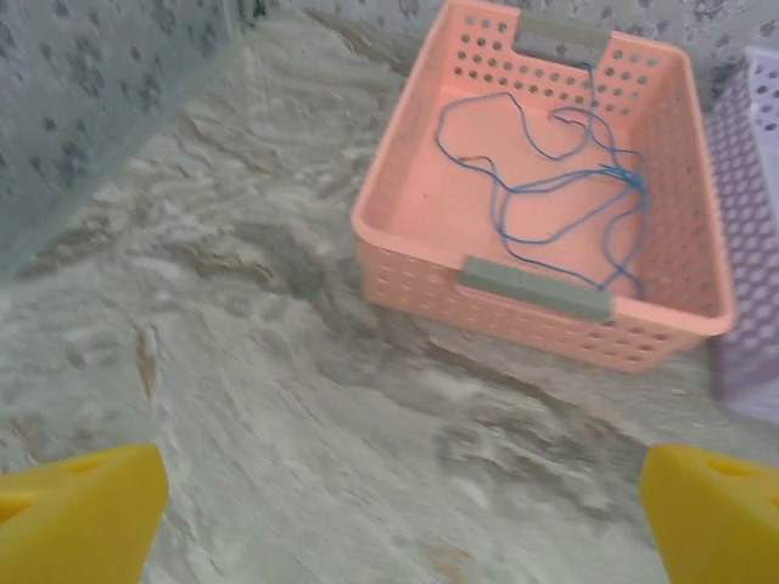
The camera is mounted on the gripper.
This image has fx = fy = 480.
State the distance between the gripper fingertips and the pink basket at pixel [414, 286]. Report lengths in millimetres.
197 millimetres

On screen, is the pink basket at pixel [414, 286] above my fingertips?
yes

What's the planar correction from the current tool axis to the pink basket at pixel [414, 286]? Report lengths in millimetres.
right 8 millimetres / down 48 millimetres

